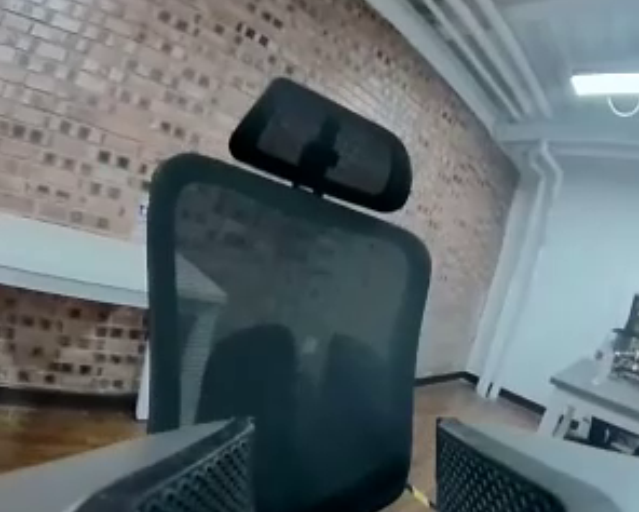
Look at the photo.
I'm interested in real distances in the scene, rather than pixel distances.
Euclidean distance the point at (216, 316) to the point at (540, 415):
10.5 ft
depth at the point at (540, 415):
7.8 ft
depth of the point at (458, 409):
7.5 ft
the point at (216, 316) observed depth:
1.3 ft
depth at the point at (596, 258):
7.7 ft
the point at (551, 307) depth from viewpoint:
8.4 ft
